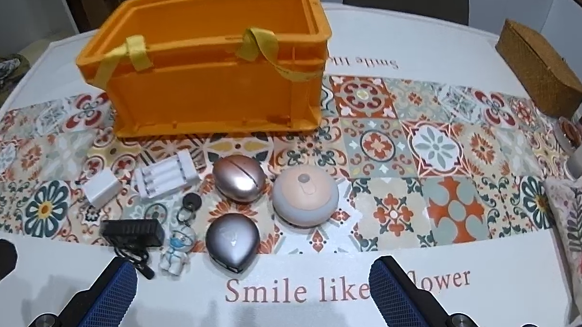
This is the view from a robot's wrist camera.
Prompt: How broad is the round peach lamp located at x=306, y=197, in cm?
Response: about 7.2 cm

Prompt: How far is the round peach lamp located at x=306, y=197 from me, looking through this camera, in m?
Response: about 0.297 m

